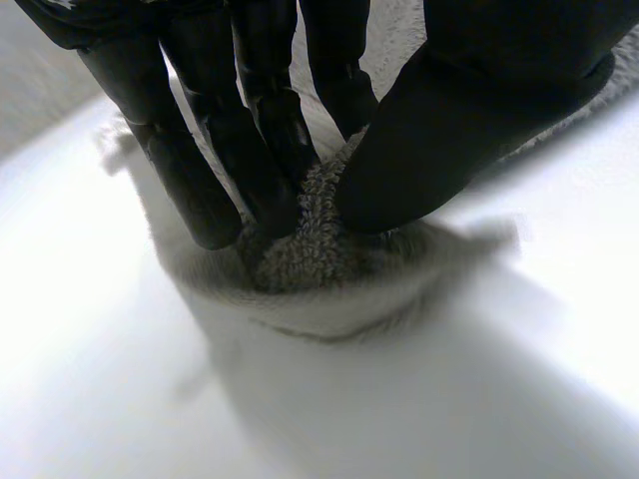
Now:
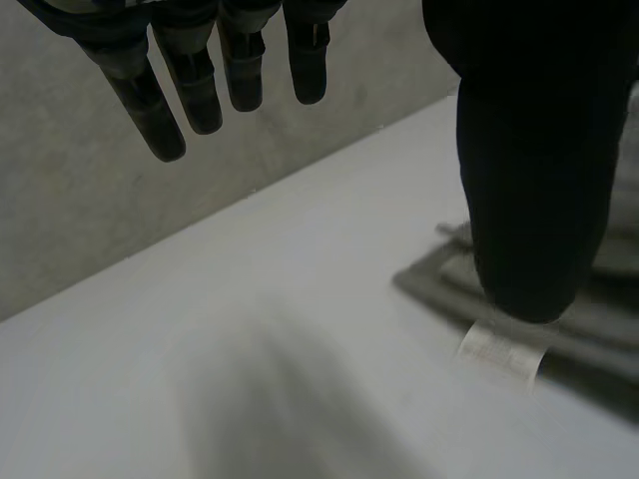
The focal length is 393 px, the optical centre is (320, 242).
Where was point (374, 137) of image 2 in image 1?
out of view
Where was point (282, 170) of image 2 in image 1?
out of view
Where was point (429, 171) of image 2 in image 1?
out of view
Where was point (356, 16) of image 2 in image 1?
out of view
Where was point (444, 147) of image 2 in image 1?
out of view
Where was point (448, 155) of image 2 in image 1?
out of view
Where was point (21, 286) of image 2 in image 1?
out of view
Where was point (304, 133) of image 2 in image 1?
out of view
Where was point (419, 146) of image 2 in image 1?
out of view
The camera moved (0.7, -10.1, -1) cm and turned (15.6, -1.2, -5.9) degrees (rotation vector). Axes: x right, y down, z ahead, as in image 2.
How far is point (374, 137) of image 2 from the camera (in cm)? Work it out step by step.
In image 1: out of view, so can't triangulate
Estimated depth ≈ 74.9 cm
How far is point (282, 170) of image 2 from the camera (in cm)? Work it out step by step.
In image 1: out of view, so can't triangulate
Estimated depth ≈ 70.4 cm
